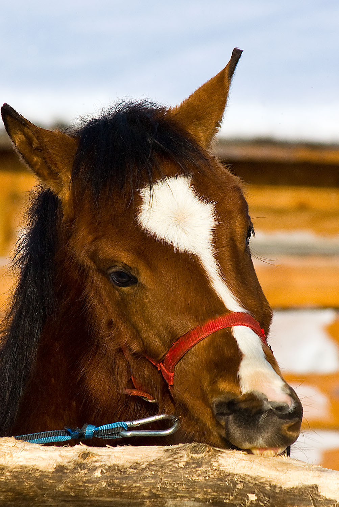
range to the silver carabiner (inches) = 42.9
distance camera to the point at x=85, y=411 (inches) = 47.6
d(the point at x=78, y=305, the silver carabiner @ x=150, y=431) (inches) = 9.2
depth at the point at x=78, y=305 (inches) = 47.4
